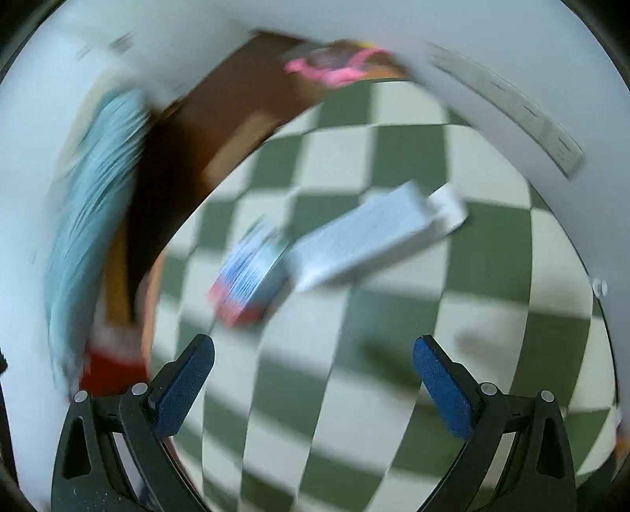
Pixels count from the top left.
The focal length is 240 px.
greater camera distance (the white box at pixel <365, 240>, point <372, 170>) = point <372, 170>
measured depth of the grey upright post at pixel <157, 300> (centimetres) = Grey upright post not found.
